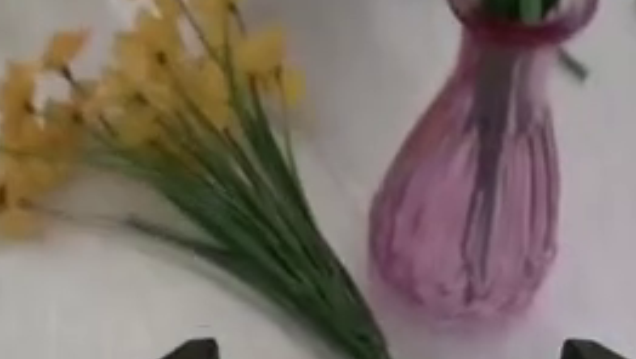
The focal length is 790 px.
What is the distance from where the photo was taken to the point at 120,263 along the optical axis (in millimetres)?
307

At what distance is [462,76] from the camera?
0.678 ft

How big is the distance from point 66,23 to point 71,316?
0.491 ft

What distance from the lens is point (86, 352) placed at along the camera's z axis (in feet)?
0.942

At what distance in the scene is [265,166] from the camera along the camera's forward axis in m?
0.306

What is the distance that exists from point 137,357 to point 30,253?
6.5cm

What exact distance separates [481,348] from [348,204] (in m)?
0.078

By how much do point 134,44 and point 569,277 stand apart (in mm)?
192

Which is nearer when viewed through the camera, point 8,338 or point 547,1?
point 547,1

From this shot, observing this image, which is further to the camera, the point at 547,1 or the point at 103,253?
the point at 103,253

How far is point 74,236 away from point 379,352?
0.430 ft

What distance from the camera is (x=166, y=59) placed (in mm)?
322

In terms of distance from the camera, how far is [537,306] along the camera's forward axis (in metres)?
0.290

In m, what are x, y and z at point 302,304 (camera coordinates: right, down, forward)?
(-0.006, 0.046, 0.287)

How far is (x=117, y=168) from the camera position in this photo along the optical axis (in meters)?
0.307

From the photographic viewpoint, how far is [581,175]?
32.0 cm

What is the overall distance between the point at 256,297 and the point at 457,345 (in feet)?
0.254

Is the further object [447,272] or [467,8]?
[447,272]

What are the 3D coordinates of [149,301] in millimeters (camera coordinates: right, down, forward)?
(-64, 47, 298)

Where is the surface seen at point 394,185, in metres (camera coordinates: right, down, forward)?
(0.025, 0.003, 0.260)

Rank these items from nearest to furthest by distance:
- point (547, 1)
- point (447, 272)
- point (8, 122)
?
point (547, 1), point (447, 272), point (8, 122)

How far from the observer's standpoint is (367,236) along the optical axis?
0.308 metres

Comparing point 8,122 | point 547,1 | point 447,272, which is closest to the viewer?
point 547,1
